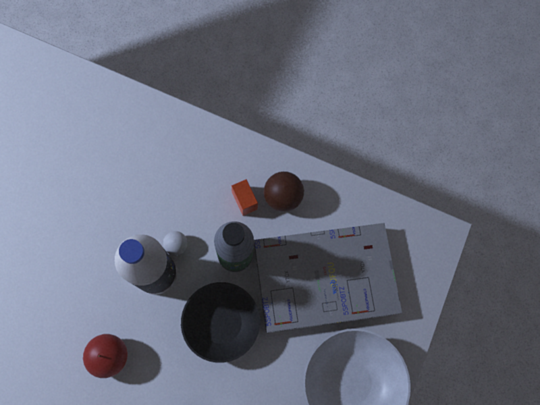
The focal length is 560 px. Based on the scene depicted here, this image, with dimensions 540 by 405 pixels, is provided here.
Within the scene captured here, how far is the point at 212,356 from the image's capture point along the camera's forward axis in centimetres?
85.0

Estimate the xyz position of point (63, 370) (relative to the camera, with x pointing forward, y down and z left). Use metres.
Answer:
(0.860, 0.260, 0.319)

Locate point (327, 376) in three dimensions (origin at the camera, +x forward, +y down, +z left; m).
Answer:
(0.872, 0.272, -0.090)

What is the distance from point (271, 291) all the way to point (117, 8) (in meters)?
1.256

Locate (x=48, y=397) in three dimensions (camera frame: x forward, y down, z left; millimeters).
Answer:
(849, 297, 338)

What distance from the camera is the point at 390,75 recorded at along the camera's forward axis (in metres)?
1.742

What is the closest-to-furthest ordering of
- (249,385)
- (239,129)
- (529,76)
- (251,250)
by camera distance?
(251,250)
(249,385)
(239,129)
(529,76)

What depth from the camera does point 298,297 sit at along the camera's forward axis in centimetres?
87.6

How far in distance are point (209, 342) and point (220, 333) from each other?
2.2 cm

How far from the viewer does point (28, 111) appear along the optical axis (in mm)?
966

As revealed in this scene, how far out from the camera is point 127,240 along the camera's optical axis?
704 millimetres

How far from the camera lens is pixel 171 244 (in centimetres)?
88.0

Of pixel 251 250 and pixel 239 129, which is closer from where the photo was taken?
pixel 251 250

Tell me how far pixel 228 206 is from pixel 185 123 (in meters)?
0.168

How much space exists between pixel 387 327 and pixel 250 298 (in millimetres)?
230

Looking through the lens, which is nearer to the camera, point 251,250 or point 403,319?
point 251,250

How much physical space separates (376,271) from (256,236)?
0.204m

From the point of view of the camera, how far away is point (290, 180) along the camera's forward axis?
0.889 m

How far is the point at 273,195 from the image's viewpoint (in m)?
0.889

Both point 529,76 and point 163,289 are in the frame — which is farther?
point 529,76

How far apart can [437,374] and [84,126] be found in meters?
1.126

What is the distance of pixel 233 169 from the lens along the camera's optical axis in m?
0.957

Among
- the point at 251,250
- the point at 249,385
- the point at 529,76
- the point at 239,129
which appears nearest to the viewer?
the point at 251,250
